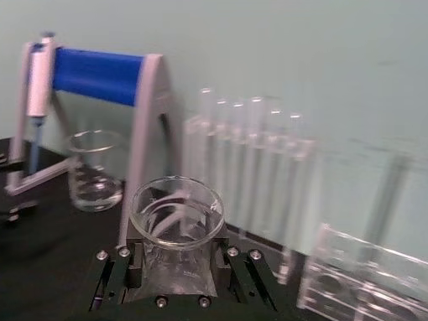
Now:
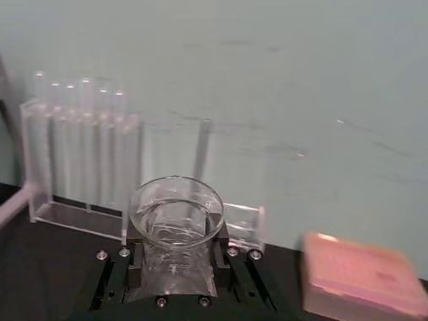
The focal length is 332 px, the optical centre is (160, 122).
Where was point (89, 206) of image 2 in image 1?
[243, 232]
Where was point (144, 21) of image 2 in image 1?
[329, 33]
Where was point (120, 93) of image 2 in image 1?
[296, 115]
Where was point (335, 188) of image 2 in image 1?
out of view
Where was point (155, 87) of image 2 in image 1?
[335, 109]
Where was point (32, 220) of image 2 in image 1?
[183, 236]
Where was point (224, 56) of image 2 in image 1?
out of view
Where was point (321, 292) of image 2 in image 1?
out of view
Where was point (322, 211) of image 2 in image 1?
out of view
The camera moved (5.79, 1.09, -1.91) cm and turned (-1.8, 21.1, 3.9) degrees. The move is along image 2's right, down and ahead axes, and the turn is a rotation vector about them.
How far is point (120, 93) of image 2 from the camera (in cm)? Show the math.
Match in image 1: (296, 115)
Lens distortion: small
Without the rotation = (296, 115) rotated by (1.8, -21.1, -3.9) degrees = (166, 101)
Disparity in x = 166 - 120 = 46 px
Pixels from centre = 166 - 160 = 6 px
Depth = (focal length * move right - pixels from centre * move ahead) / disparity = (332 * 5.79 - 6 * (-1.91)) / 46 = (1922.28 - (-11.46)) / 46 = 1933.74 / 46 = 42.0 cm
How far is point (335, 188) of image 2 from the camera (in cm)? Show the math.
Match in image 1: out of view, so can't triangulate
Depth by eye ≈ 42.8 cm
